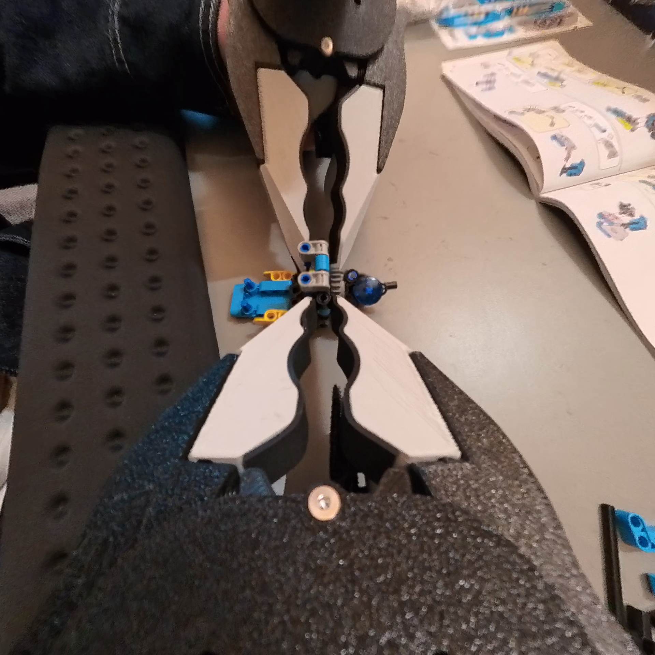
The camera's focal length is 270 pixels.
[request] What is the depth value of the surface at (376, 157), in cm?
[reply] 16 cm from the camera.
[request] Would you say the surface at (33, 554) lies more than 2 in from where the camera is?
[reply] yes
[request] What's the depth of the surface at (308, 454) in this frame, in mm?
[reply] 154 mm.
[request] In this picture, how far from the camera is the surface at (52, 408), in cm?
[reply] Roughly 14 cm from the viewpoint.
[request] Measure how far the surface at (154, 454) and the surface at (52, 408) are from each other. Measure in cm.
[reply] Around 12 cm, point to point.
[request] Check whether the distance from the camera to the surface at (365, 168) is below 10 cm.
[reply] no
